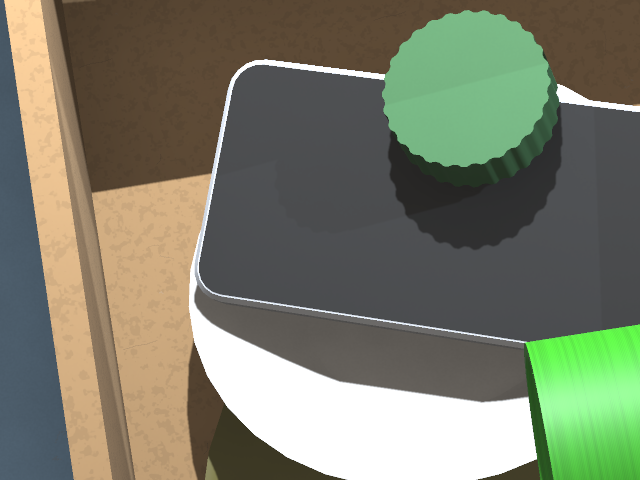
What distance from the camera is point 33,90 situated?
26.88 inches

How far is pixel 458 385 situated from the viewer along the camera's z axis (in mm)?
786

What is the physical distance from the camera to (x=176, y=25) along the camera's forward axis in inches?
34.25

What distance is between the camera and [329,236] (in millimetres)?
784

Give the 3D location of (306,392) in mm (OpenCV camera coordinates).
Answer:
(-4, 46, 788)

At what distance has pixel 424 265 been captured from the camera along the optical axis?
2.541ft

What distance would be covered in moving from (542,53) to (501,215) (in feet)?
0.162

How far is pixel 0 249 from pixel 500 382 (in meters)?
0.175

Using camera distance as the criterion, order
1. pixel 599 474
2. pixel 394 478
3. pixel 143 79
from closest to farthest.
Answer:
pixel 599 474, pixel 394 478, pixel 143 79

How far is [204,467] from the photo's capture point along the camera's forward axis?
0.822m

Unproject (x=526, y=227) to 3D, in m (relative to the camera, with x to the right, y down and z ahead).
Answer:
(0.061, -0.004, 0.768)

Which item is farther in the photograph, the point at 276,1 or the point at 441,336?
the point at 276,1

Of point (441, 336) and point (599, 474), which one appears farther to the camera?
point (441, 336)

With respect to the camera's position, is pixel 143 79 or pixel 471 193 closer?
pixel 471 193

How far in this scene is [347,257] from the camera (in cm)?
78.1

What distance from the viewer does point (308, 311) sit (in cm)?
78.2

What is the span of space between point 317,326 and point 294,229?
0.119 ft

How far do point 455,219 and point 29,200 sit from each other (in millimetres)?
157

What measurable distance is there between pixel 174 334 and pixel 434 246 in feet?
0.344

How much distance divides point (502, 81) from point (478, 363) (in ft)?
0.289

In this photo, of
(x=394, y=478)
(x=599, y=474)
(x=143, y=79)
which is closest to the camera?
(x=599, y=474)

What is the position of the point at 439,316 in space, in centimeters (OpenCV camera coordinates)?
(3.5, 2.3, 77.1)

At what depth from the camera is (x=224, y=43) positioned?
868mm
